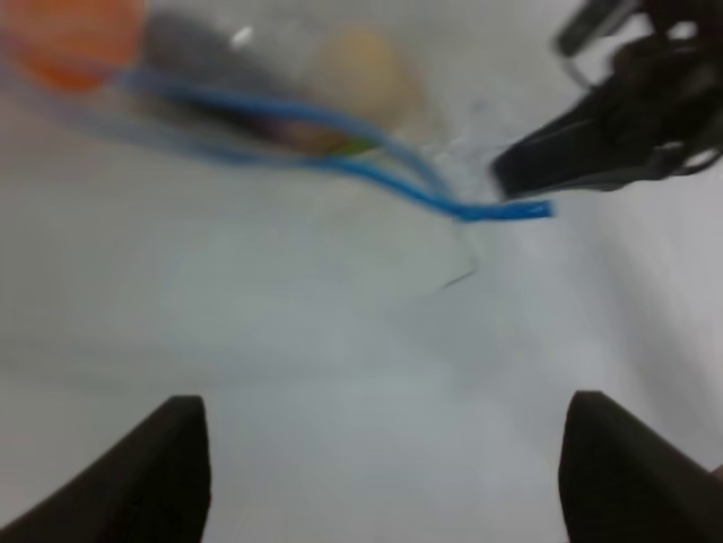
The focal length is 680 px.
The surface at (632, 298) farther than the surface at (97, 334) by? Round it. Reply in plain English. The surface at (632, 298) is 0.21 m farther back.
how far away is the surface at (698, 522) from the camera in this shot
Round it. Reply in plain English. About 0.08 m from the camera.
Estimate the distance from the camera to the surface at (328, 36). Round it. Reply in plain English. 0.52 m from the camera.
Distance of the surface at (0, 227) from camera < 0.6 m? yes
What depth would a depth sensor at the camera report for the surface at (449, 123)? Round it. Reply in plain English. Somewhere near 0.53 m.
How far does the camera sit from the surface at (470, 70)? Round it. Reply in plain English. Somewhere near 0.57 m.
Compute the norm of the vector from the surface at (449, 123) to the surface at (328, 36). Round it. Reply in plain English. approx 0.11 m
